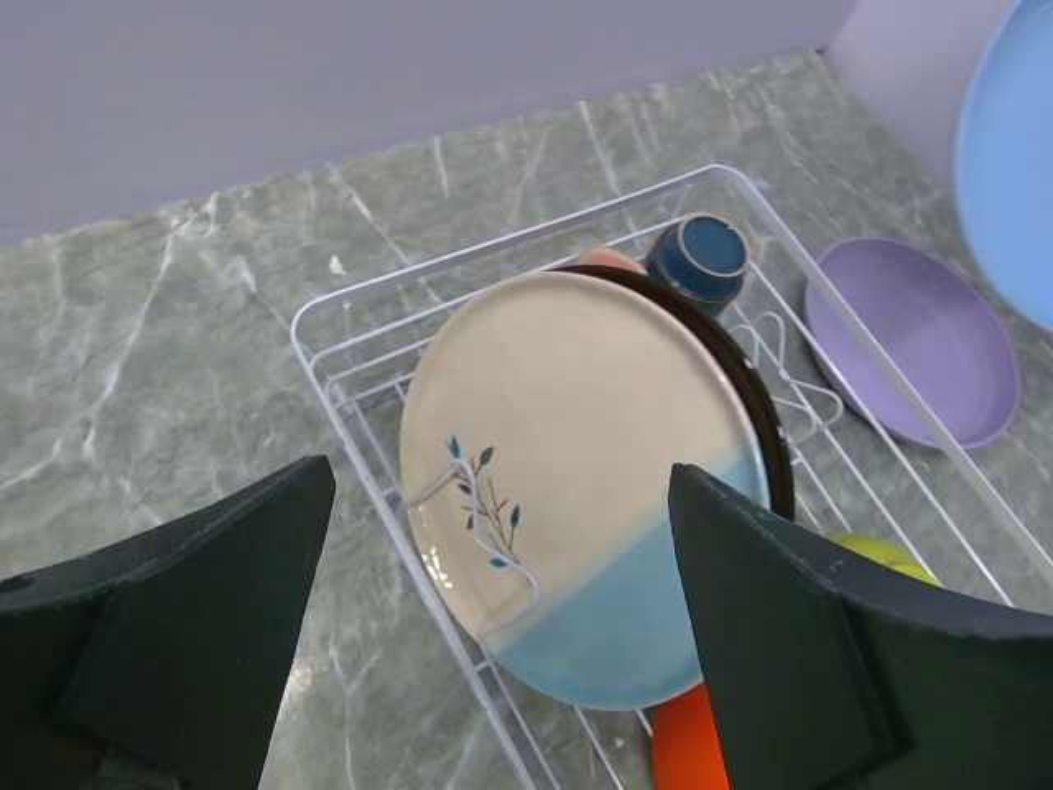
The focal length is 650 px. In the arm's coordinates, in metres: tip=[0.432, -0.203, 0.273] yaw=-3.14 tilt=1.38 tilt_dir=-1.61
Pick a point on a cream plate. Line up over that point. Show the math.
Cream plate: pixel (576, 478)
Going straight down, the gripper lands at: (412, 633)
Offset right in the picture ≈ 0.062 m
Offset up in the picture ≈ 0.056 m
Picture right, in the arm's axes = (cos(yaw), sin(yaw)) = (cos(-3.14), sin(-3.14)) = (-1.000, -0.002)
Picture up, in the arm's axes = (-sin(yaw), cos(yaw)) = (0.002, -1.000)
Move = offset right × picture right + offset up × picture up = 0.062 × (-1.000, -0.002) + 0.056 × (0.002, -1.000) = (-0.062, -0.056) m
Goal = tip + move = (0.432, -0.203) + (-0.062, -0.056) = (0.370, -0.259) m
Distance to move = √((-0.062)² + (-0.056)²) = 0.084 m
Lined up already (within 0.02 m)? 0.084 ≥ 0.02, so no
